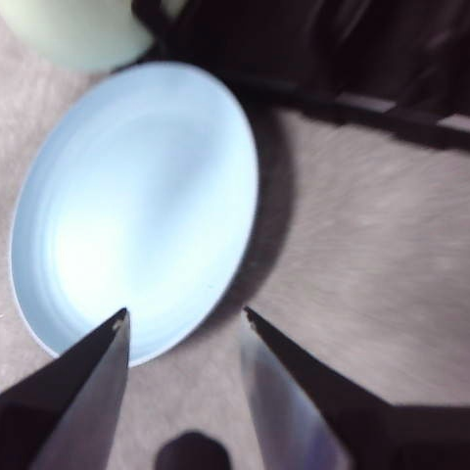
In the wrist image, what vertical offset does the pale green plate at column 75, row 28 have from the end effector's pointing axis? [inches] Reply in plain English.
Aligning the fingers with the pale green plate at column 75, row 28, as seen in the wrist camera, takes a vertical move of 3.5 inches up.
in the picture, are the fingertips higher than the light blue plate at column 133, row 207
No.
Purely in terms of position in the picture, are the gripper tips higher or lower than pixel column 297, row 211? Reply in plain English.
In the picture, the gripper tips appear lower than pixel column 297, row 211.
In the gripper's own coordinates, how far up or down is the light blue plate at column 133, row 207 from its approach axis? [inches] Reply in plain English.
For the arm to point straight at the light blue plate at column 133, row 207, its up/down shift in the gripper frame is 0.8 inches down.
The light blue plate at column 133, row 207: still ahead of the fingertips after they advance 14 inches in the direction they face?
no
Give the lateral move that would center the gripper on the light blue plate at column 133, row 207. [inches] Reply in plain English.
Measured sideways from the fingers, the position of the light blue plate at column 133, row 207 is 1.4 inches to the left.
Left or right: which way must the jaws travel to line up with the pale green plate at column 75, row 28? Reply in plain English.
With the gripper as reference, the pale green plate at column 75, row 28 sits to the left.
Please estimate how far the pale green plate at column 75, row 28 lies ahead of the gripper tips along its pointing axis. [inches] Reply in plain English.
The along-axis distance from the fingertips to the pale green plate at column 75, row 28 works out to 6.2 inches.
